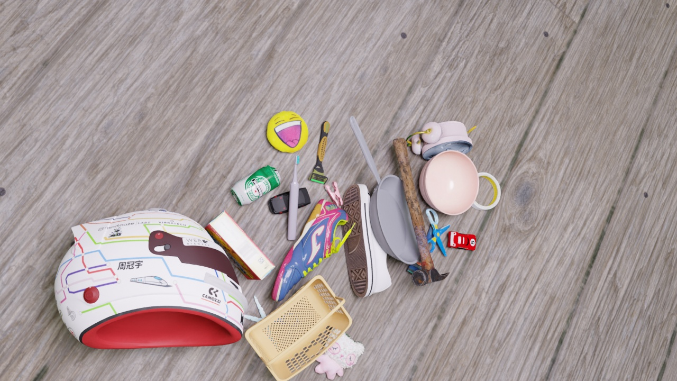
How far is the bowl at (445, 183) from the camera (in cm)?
114.4
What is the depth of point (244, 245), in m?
0.929
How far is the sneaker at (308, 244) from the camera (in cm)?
100.8
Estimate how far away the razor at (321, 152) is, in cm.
109.6
